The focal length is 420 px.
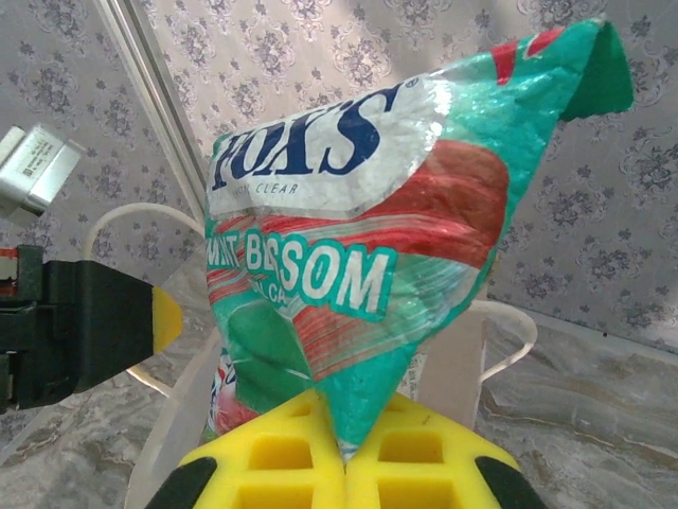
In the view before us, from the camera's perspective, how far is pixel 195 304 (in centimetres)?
60.8

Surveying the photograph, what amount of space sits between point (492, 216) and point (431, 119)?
0.061ft

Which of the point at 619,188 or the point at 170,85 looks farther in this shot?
the point at 170,85

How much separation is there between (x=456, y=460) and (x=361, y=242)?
37 mm

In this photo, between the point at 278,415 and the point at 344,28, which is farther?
the point at 344,28

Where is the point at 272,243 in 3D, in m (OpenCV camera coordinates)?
(-0.014, -0.002, 0.089)

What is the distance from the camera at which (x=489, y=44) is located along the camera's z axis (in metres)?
0.362

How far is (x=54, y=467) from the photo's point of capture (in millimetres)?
466

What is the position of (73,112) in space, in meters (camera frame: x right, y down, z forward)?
(-0.329, -0.175, 0.505)

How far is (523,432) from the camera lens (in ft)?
1.441

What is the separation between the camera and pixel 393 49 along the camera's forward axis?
0.404 meters

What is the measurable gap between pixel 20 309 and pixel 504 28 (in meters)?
0.389

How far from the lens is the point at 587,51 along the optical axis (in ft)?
0.190

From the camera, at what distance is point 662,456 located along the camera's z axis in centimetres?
41.0

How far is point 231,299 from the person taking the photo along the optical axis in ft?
0.386

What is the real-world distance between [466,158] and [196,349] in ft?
1.810

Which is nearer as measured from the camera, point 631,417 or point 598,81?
point 598,81
